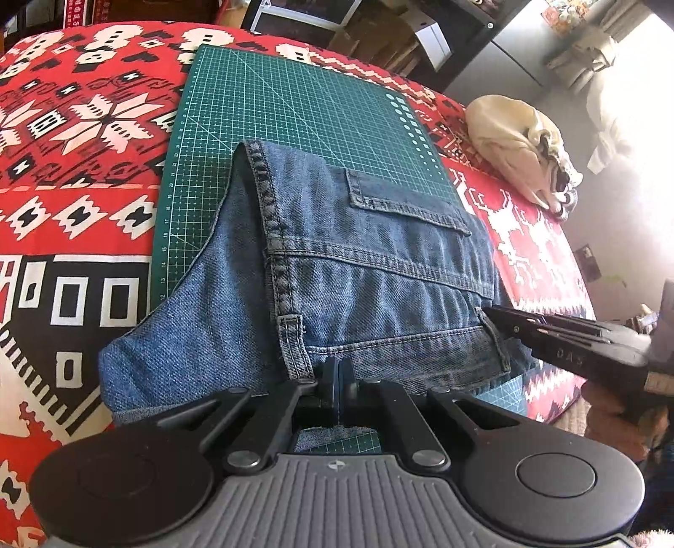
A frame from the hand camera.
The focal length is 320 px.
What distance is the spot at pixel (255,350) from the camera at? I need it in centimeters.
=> 15.5
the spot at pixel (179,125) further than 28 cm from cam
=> Nope.
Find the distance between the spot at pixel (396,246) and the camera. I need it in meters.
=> 0.215
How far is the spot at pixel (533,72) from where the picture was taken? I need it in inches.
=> 42.4
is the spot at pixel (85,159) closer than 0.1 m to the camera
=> Nope.
